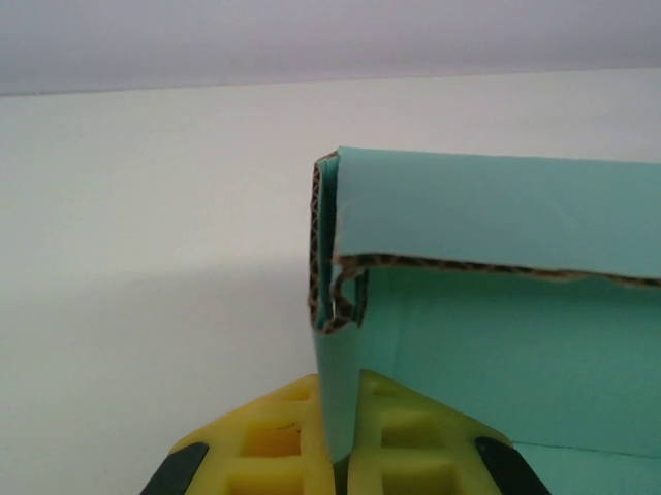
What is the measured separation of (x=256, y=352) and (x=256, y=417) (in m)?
0.139

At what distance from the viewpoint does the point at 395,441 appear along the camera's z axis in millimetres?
72

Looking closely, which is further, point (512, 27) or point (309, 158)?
point (512, 27)

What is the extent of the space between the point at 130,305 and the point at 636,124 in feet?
1.720

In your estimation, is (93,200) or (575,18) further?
(575,18)

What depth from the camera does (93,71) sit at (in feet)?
1.429

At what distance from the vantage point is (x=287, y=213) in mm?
287

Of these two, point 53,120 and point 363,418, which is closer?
point 363,418

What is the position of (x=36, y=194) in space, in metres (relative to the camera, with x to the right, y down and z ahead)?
(-0.204, -0.037, 0.282)

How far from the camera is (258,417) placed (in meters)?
0.072

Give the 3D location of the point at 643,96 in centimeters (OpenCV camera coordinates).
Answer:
(39.0, -18.6, 49.4)

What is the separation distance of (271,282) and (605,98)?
1.589 feet

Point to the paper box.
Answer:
[496, 309]

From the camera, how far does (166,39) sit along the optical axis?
0.438 m

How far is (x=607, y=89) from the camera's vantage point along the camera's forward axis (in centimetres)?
50.4

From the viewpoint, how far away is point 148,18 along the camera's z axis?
421 mm

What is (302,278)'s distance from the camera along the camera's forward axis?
0.244m

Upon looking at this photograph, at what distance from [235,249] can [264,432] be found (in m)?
0.196
